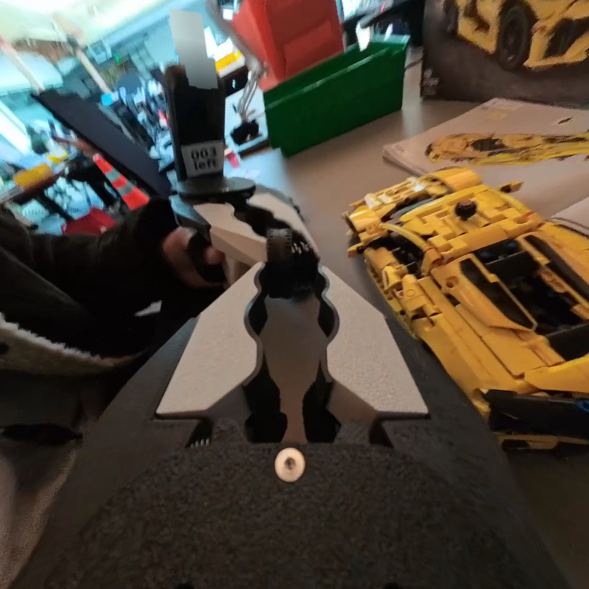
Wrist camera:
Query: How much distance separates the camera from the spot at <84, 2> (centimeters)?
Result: 398.2 centimeters.
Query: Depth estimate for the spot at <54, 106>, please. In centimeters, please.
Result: 79.6 centimeters.
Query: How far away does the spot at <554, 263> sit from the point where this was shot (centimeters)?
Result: 14.0 centimeters.
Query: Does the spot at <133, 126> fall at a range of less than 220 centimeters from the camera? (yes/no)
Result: No.
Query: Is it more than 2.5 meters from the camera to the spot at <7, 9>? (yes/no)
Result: Yes.
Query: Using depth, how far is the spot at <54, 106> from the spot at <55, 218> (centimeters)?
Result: 339.8 centimeters.
